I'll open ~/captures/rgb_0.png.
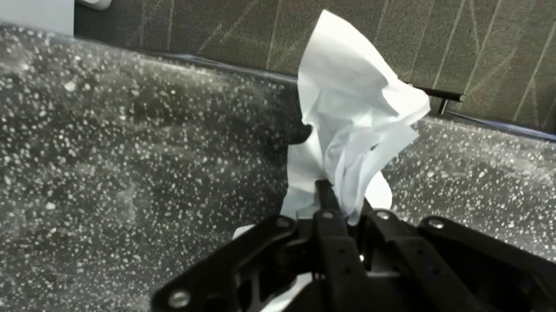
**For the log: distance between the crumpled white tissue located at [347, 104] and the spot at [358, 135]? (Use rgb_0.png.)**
I'd say 0.016 meters.

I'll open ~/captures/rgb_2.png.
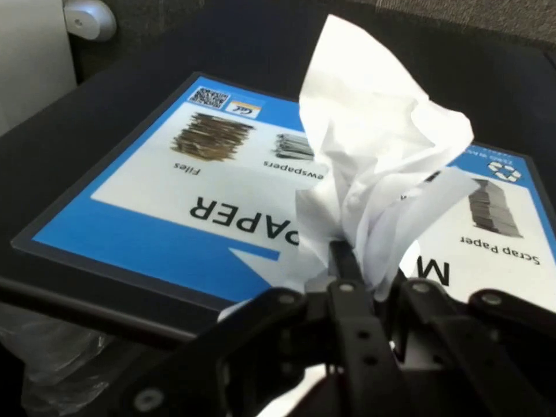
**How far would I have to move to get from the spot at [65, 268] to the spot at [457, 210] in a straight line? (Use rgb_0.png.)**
Around 0.249 meters, point to point.

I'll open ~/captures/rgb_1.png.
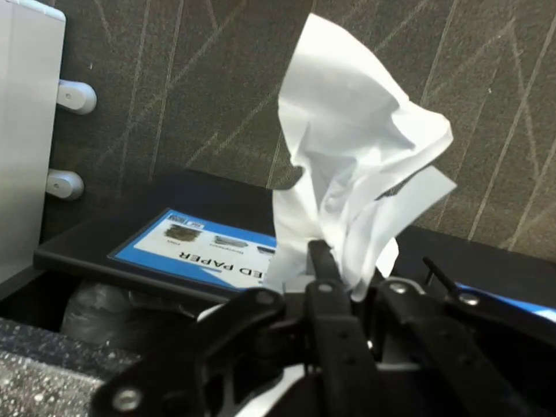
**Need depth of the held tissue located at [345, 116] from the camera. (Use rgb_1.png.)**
About 0.152 meters.

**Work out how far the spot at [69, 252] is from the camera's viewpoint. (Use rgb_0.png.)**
The depth is 0.198 meters.

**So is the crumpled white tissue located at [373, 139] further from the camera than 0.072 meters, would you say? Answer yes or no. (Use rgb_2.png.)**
yes

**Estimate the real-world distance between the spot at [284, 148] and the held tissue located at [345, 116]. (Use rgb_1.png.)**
They're about 0.924 meters apart.

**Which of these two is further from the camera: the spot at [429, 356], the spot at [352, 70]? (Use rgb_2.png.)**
Probably the spot at [352, 70].

